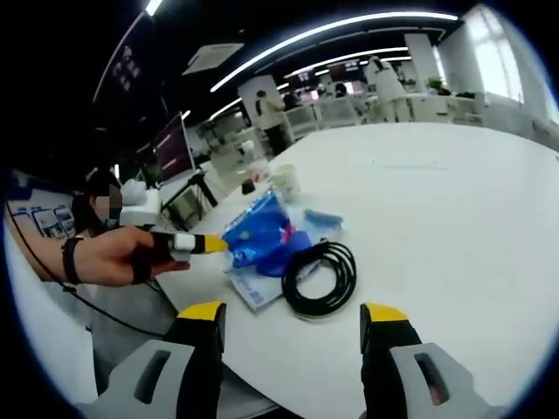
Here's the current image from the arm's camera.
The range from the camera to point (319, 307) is 21.9 centimeters.
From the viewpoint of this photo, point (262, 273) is 30.8 centimeters away.
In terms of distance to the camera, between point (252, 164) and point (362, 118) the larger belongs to point (362, 118).
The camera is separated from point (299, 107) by 265.4 centimeters.
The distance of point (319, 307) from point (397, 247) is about 15.6 centimeters.
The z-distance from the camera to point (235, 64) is 336.6 centimeters.
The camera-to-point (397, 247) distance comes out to 25.5 centimeters.
